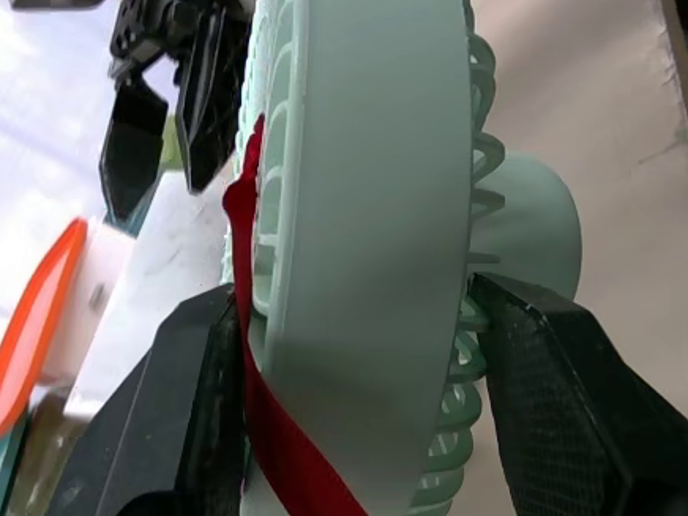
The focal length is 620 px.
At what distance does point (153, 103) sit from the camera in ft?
1.01

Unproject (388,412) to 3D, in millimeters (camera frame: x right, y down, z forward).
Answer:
(6, 20, 79)

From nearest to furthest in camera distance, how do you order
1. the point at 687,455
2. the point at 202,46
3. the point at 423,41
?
the point at 687,455 < the point at 423,41 < the point at 202,46

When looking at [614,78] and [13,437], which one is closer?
[614,78]

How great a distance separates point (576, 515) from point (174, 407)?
4.3cm

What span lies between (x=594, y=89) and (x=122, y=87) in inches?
9.37

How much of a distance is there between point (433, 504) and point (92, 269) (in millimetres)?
633

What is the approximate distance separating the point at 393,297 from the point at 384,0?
0.126 ft

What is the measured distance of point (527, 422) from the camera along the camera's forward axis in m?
0.07

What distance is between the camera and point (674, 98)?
280 millimetres

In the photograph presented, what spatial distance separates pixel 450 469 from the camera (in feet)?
0.28

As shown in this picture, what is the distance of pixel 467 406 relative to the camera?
85 mm

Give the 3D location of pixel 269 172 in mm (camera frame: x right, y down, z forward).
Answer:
(-10, -11, 80)

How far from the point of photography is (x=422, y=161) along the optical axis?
7.5 cm

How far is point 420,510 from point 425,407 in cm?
2.1

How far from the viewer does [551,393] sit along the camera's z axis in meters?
0.07

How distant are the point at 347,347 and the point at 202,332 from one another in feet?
0.06

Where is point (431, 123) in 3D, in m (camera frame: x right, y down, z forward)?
(0.011, -0.016, 0.076)

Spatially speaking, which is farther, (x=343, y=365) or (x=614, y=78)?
(x=614, y=78)

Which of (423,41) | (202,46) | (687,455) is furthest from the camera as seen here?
(202,46)

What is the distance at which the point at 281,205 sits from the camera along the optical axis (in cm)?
7.3

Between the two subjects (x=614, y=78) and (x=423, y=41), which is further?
(x=614, y=78)

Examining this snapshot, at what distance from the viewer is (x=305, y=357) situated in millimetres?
73
